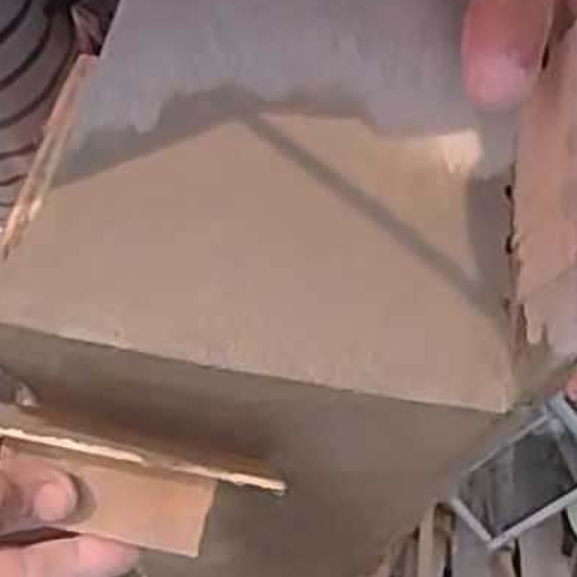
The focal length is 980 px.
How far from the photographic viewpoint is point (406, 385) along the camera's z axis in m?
0.288

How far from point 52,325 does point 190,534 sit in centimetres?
9.0

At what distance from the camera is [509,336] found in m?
0.294

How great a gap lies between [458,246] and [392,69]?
66mm

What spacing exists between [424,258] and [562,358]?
0.196 feet

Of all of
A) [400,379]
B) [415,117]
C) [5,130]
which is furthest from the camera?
[5,130]

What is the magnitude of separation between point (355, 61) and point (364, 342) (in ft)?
0.325

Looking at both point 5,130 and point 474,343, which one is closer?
point 474,343

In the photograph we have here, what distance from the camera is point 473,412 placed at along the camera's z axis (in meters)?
0.291

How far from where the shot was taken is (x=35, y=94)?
0.636 meters

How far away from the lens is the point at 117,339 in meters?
0.292

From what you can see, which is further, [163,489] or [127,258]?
[163,489]

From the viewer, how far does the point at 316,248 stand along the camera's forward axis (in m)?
0.302

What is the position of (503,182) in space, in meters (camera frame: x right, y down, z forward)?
(0.068, -0.033, 0.316)

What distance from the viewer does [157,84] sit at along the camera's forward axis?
0.324 meters

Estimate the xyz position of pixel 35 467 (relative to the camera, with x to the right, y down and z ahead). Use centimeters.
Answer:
(-8.5, 6.0, 32.2)

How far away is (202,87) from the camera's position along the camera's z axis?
1.061 ft

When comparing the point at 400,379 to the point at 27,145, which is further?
the point at 27,145

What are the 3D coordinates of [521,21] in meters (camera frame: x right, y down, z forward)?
(0.063, -0.073, 0.274)

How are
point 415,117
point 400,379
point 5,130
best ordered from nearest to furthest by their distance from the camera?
point 400,379 → point 415,117 → point 5,130

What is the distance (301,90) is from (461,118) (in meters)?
0.052

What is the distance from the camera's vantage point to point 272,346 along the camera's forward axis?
0.290m

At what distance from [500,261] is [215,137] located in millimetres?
98
